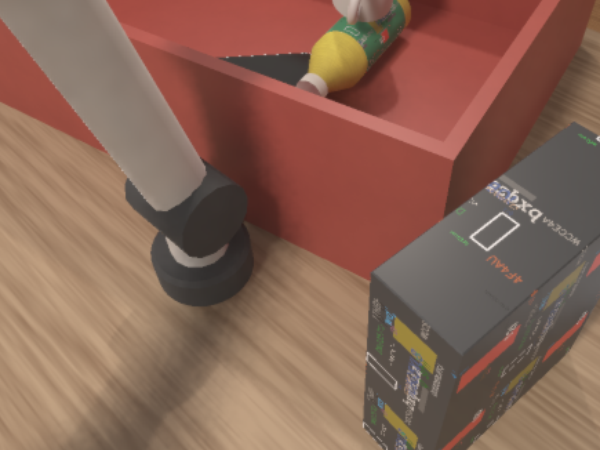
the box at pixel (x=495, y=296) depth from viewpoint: 29.1cm
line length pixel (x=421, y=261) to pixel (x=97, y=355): 30.7cm
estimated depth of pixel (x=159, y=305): 52.9cm
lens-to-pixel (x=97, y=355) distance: 50.4cm
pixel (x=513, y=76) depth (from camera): 44.0cm
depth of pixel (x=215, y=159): 53.4cm
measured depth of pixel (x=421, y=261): 30.5cm
